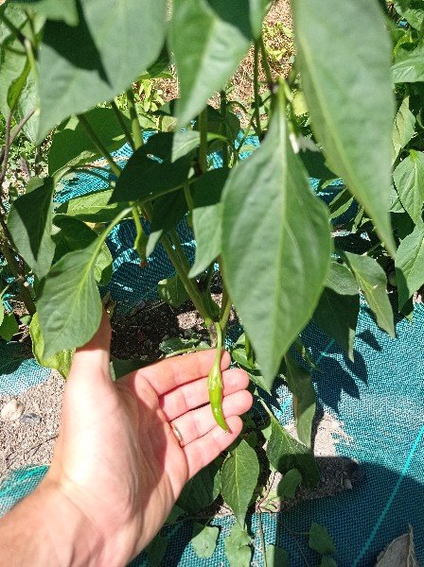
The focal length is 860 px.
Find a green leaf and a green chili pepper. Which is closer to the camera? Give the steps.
Green leaf: at (273, 245), depth ≈ 43.0 cm
Green chili pepper: at (217, 384), depth ≈ 64.6 cm
Depths: 43.0 < 64.6
Closer: green leaf
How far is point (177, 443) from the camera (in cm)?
74.7
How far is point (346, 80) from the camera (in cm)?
40.6
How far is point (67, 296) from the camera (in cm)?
56.1
